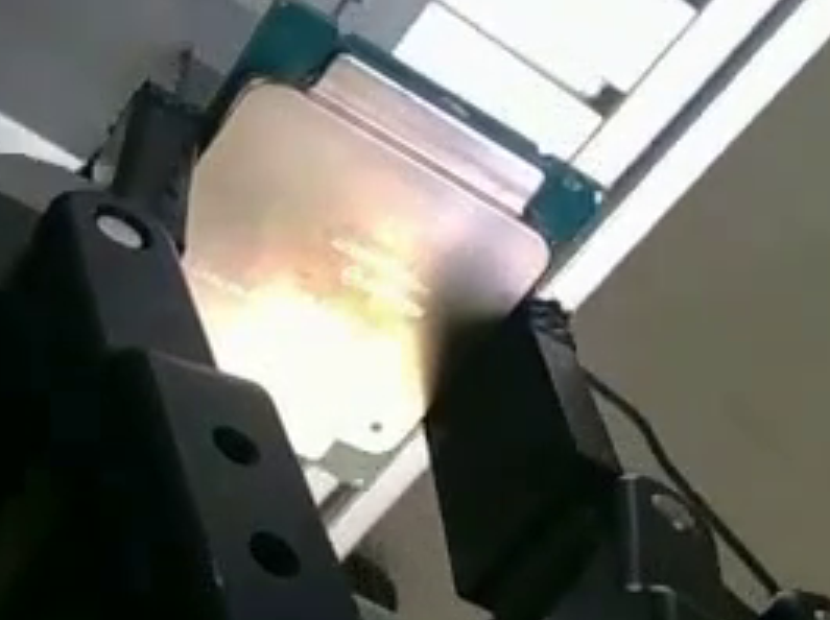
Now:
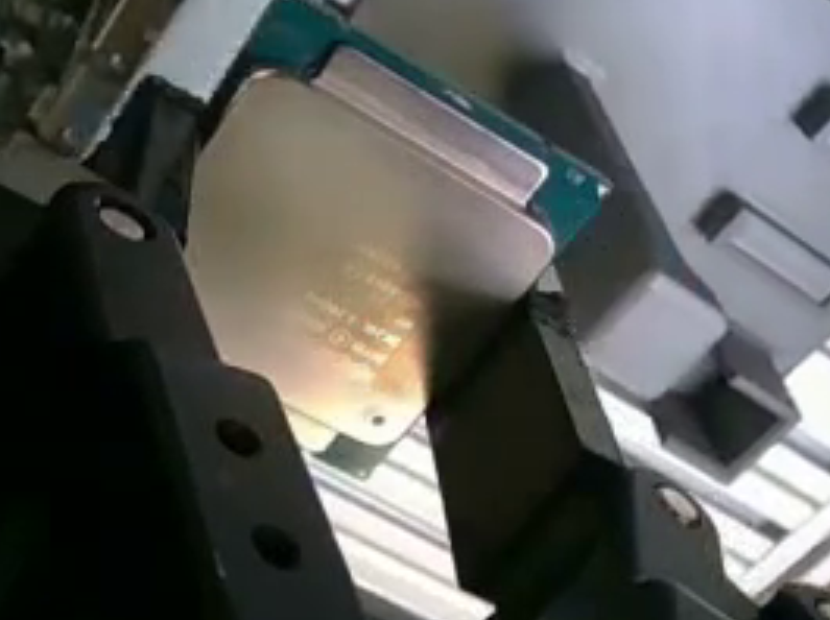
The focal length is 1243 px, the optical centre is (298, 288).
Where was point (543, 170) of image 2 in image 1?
moved
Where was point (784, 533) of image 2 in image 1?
hidden
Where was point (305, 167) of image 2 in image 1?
moved
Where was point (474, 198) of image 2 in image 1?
moved
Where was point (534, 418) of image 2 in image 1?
on the gripper
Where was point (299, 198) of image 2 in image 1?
moved
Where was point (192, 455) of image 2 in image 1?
on the gripper
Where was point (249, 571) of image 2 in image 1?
on the gripper
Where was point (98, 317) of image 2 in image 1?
on the gripper
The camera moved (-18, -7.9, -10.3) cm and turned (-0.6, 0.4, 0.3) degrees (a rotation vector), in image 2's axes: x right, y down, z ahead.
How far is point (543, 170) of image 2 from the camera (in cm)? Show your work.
Match in image 1: it moved, so can't triangulate
Depth ≈ 13.8 cm
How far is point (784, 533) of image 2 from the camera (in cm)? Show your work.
Match in image 1: hidden, so can't triangulate
Depth ≈ 51.9 cm
